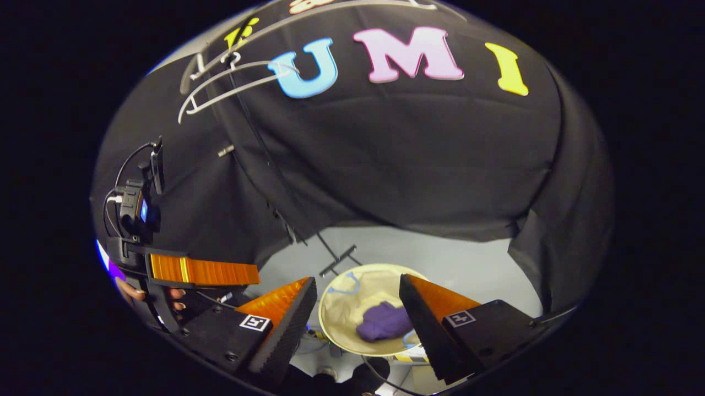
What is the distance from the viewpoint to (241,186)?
1.03 m

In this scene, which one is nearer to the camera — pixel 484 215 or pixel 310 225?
pixel 484 215

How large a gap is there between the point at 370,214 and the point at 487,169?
2.678 ft

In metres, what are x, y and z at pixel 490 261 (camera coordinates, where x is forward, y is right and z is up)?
(0.718, 0.769, -0.380)

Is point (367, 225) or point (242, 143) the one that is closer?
point (242, 143)

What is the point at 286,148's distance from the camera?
0.90 meters

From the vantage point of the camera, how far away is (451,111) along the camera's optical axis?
0.47 m

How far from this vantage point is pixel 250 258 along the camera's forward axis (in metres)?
1.24

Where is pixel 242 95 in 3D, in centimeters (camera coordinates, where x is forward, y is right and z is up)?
(59.5, -55.7, 60.8)

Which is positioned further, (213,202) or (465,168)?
(213,202)

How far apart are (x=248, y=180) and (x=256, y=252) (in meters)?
0.70

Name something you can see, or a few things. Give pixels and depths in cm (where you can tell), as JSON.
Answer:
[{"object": "laundry hamper", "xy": [344, 308]}, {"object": "bare white hanger", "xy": [231, 88]}, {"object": "purple garment", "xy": [383, 322]}, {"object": "floor", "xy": [451, 258], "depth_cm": 85.5}]

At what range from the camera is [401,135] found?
65.8 cm

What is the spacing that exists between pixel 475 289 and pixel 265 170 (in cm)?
142.6

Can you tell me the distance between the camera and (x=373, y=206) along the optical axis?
1.12 m

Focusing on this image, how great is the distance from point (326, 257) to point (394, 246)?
0.48 m

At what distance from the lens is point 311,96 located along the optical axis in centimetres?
59.8

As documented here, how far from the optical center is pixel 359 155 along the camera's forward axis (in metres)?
0.86
